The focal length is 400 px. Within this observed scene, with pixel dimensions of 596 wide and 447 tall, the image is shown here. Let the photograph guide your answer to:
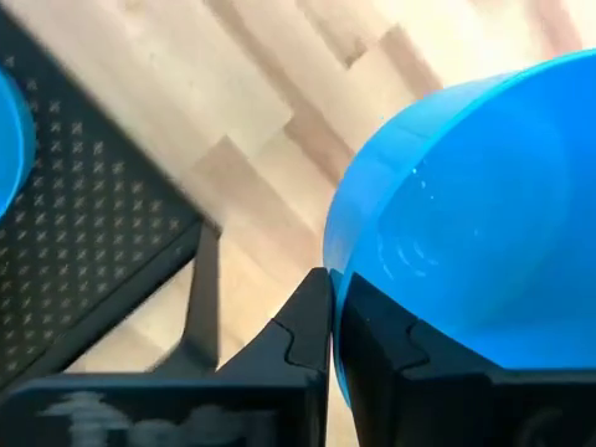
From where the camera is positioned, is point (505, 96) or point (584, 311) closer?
point (505, 96)

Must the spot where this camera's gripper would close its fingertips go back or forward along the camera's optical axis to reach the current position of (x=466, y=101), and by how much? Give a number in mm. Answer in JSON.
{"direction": "back", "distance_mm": 28}

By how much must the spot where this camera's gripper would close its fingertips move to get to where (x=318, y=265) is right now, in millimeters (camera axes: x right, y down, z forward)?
(3, 11, 178)

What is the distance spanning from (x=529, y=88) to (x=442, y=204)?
4.5cm

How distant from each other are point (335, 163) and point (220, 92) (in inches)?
3.40

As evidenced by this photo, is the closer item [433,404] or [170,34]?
[433,404]

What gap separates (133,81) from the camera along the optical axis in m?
0.238

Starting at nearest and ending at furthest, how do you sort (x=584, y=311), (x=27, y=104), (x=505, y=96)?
1. (x=505, y=96)
2. (x=584, y=311)
3. (x=27, y=104)

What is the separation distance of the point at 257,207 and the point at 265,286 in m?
0.056

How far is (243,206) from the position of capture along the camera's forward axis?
268mm

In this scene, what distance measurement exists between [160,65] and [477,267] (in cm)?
20.4

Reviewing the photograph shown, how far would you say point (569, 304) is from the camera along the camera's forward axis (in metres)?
0.143

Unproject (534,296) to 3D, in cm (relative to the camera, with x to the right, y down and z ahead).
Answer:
(9.0, 2.8, 15.2)

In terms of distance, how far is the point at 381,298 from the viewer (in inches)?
3.37

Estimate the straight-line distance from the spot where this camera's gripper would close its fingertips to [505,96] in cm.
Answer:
7.5

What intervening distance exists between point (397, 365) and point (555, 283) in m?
0.118

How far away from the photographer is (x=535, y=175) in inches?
5.53

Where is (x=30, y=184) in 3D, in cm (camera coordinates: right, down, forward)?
(-16.0, -2.3, 24.1)

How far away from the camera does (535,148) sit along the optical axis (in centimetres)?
13.4

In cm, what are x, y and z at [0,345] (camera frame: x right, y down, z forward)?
(-19.3, 7.9, 26.1)

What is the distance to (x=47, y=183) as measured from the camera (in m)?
0.242

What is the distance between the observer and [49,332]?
26.4 centimetres

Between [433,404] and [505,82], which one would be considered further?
[505,82]

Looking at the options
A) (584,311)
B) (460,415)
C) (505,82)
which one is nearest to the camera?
(460,415)

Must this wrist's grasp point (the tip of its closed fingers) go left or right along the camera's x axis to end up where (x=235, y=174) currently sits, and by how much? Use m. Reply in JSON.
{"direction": "left", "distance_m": 0.052}

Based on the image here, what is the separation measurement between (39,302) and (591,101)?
0.987 ft

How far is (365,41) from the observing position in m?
0.255
